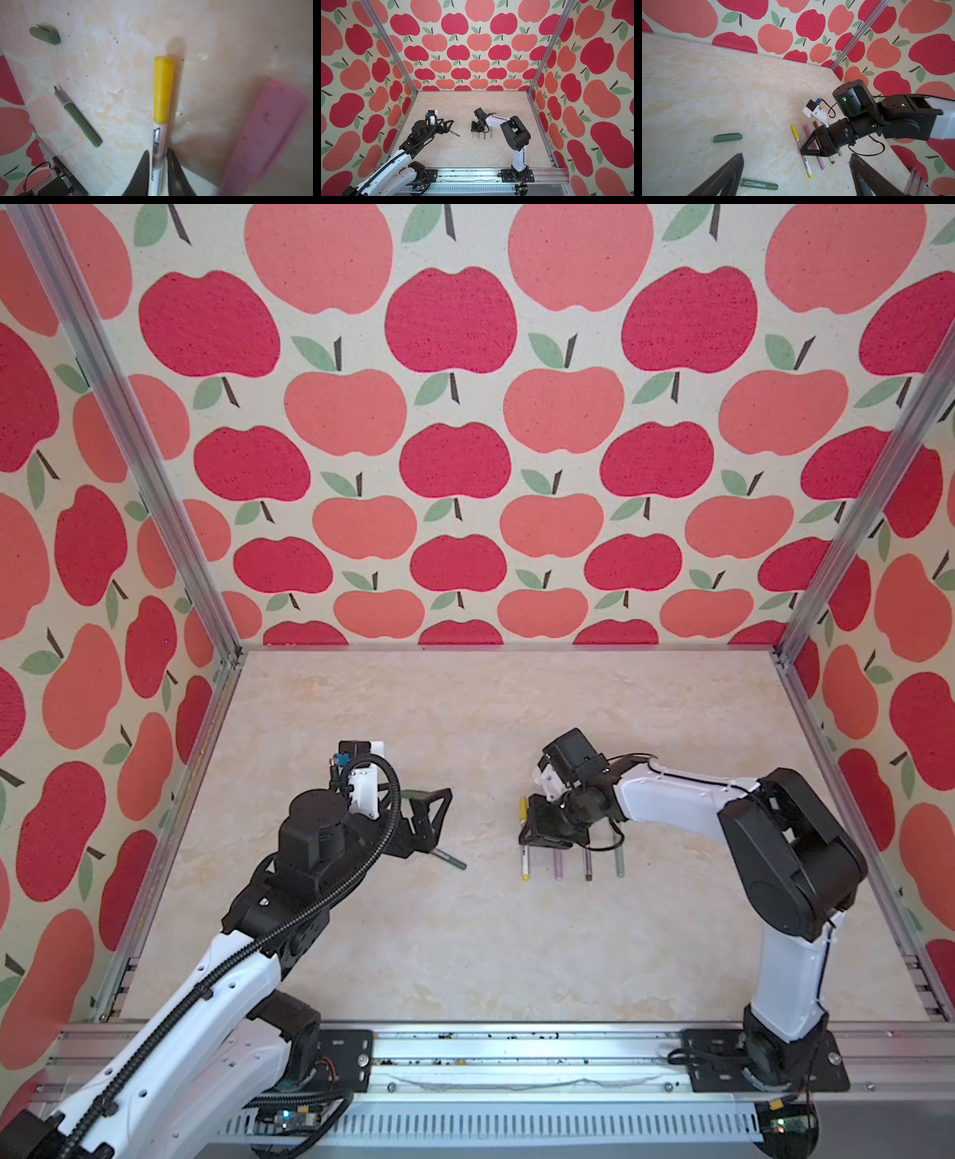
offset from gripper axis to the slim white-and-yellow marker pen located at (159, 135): 0.1 inches right and 1.0 inches up
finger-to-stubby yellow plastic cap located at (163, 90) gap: 2.3 inches
